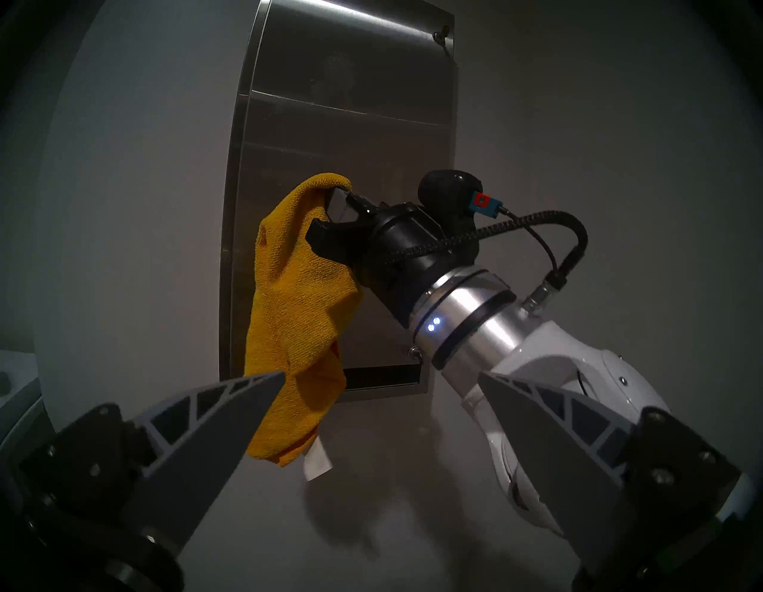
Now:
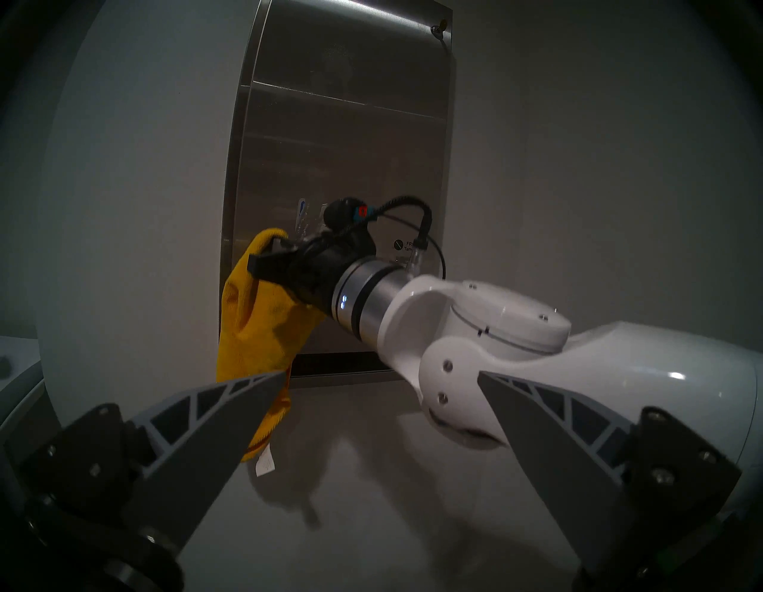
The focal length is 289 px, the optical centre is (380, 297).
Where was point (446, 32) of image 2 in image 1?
[448, 39]
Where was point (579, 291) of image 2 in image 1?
[581, 301]
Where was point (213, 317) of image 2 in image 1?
[213, 326]
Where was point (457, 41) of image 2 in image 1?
[458, 47]
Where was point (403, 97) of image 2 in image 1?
[404, 105]
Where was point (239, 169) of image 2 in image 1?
[239, 179]
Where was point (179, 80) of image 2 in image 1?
[179, 88]
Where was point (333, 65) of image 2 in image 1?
[334, 74]
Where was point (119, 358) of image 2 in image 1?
[119, 366]
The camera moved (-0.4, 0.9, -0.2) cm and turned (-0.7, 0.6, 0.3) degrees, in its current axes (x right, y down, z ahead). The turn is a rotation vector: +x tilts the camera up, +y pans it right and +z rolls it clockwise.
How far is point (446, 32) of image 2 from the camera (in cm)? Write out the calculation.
In image 1: (448, 39)
Lens distortion: too large to triangulate
Estimated depth ~ 42.0 cm
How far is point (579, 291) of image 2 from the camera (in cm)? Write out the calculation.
In image 1: (581, 301)
Lens distortion: too large to triangulate
Estimated depth ~ 52.8 cm
